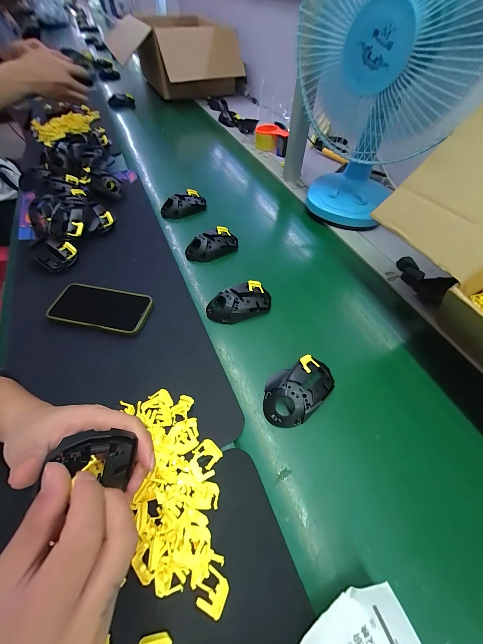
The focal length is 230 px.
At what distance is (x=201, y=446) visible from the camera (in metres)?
0.293

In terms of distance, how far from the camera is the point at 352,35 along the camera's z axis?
0.368 metres

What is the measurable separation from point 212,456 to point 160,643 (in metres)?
0.149

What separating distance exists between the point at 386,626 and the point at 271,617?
107 mm

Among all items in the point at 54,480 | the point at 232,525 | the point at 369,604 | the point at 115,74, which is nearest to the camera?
the point at 54,480

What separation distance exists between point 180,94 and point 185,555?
1.509m

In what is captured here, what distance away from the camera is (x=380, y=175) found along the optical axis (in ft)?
2.308

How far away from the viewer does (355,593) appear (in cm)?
22.1

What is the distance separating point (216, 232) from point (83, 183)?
372 mm

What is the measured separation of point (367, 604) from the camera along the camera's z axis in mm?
220

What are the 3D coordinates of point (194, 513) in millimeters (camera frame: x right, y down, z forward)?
(-52, 212, 259)

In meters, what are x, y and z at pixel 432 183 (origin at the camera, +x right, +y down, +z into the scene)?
(0.268, -0.194, 0.328)

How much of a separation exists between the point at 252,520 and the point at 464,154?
0.536 metres

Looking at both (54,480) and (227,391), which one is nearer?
(54,480)

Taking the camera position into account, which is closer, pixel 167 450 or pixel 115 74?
pixel 167 450

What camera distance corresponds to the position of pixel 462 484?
30.1cm

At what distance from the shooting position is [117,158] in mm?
746

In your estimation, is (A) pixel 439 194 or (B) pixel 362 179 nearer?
(A) pixel 439 194

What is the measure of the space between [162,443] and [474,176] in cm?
52.0

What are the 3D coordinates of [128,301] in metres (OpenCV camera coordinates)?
(-0.201, -0.036, 0.416)

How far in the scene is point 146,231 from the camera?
0.542 metres

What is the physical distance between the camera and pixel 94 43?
170.9cm

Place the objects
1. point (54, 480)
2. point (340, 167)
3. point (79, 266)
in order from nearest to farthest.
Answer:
point (54, 480), point (79, 266), point (340, 167)
